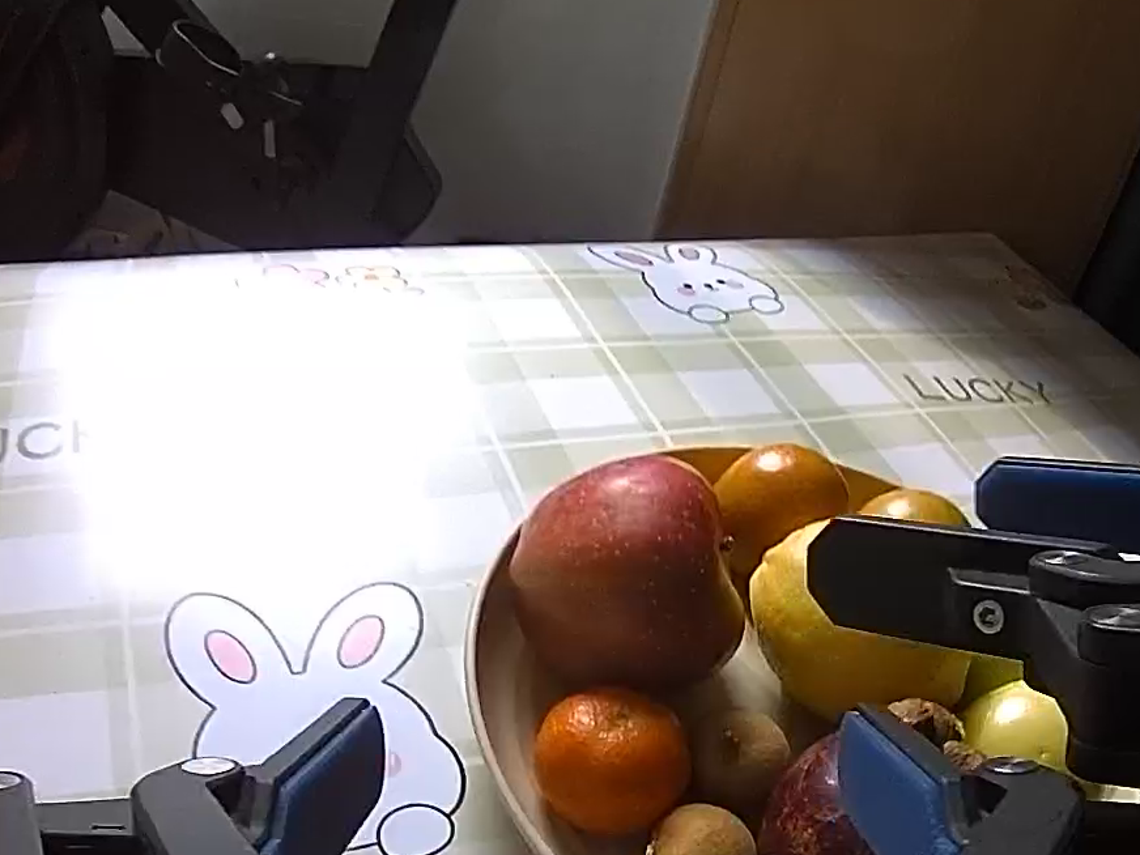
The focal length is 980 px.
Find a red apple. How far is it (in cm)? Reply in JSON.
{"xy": [628, 573], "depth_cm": 23.3}
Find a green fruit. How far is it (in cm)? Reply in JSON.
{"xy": [1013, 730], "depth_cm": 22.7}
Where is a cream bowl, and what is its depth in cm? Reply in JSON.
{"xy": [497, 717], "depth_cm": 23.6}
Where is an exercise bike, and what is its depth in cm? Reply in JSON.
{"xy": [170, 37], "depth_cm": 72.5}
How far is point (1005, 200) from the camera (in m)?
0.644
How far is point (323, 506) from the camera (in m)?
0.305
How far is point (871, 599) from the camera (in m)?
0.162
